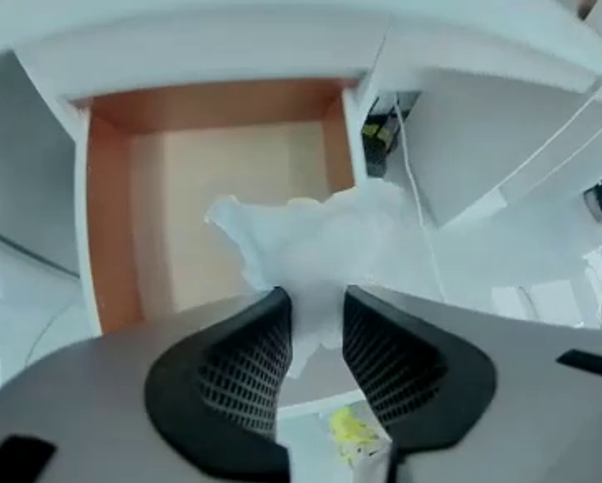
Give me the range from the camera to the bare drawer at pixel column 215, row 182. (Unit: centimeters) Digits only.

32

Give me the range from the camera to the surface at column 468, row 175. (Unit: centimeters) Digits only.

69

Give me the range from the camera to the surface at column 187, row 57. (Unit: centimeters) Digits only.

15

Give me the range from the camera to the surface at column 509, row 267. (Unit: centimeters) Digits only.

88

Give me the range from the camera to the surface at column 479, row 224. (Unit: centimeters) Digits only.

87

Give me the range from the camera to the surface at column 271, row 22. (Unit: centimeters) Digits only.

13

